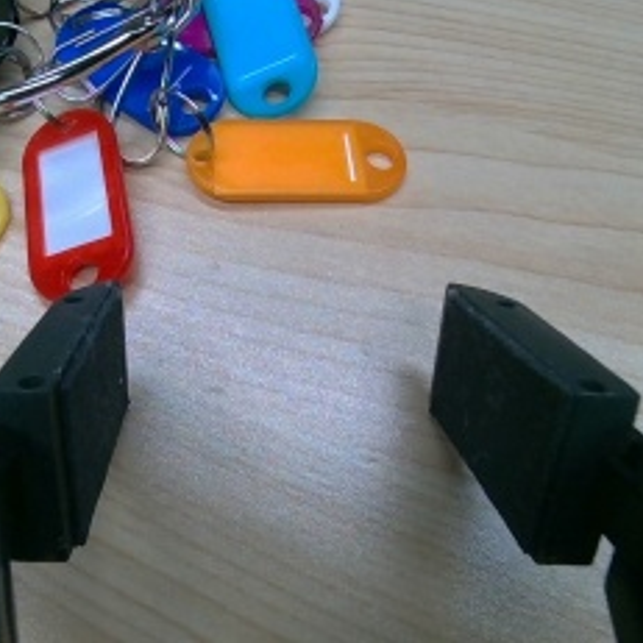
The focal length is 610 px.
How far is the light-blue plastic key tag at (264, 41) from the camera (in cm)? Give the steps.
Physical size ≈ 2.1 cm
Opposite edges: (215, 54), (304, 31)
Size in the image = sqrt((304 - 215)^2 + (54 - 31)^2) = 92 px
Depth = focal length * physical size / size in the image = 610 * 2.1 / 92 = 13.9 cm
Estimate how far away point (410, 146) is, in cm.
13.9
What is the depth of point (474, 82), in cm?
15.0
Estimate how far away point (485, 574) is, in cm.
9.6
